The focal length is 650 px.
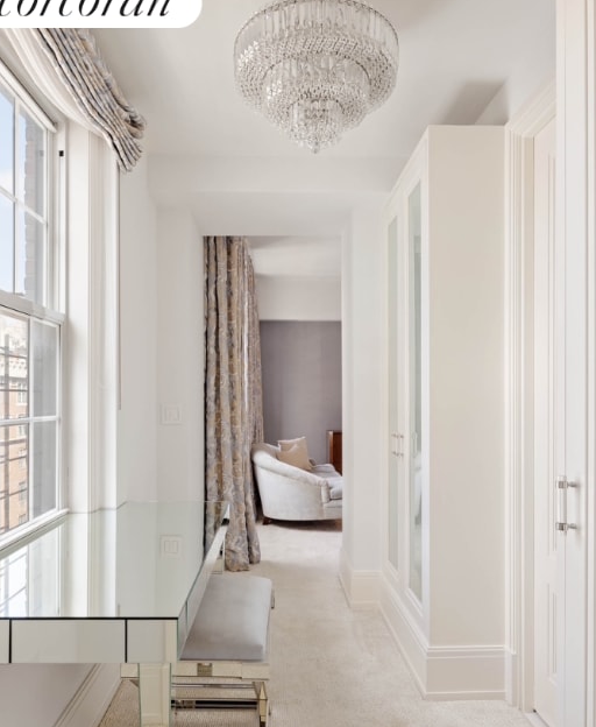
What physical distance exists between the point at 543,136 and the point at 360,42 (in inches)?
33.4

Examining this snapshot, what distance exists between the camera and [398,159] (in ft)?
11.4

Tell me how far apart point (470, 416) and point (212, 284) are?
2.64 m

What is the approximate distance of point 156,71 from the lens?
2.60m

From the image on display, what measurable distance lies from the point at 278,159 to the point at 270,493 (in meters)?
3.28

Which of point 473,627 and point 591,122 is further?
point 473,627

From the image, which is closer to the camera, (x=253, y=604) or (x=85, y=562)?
(x=85, y=562)

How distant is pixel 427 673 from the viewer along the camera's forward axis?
8.05 ft

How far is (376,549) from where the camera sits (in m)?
3.59

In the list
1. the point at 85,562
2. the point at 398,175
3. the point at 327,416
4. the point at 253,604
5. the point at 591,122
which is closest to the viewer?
the point at 591,122

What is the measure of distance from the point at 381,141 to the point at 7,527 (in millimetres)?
2452

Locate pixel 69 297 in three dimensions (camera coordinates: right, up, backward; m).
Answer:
(-0.86, 0.25, -2.45)

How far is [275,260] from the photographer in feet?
20.2

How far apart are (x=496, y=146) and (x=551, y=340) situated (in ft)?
2.65

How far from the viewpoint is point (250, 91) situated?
2.18 metres

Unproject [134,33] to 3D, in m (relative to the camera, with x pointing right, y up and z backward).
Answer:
(-0.58, 1.17, -2.33)

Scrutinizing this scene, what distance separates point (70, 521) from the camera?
2.31 m

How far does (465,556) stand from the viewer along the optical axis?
2501mm

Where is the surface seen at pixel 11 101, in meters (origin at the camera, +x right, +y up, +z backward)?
(-0.91, 0.82, -2.06)

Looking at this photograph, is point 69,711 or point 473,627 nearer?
point 69,711

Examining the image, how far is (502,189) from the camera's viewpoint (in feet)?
8.41

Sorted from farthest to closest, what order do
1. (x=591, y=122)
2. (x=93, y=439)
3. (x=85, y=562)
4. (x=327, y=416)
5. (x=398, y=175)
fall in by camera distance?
(x=327, y=416), (x=398, y=175), (x=93, y=439), (x=85, y=562), (x=591, y=122)

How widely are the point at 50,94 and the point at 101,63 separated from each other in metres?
0.22
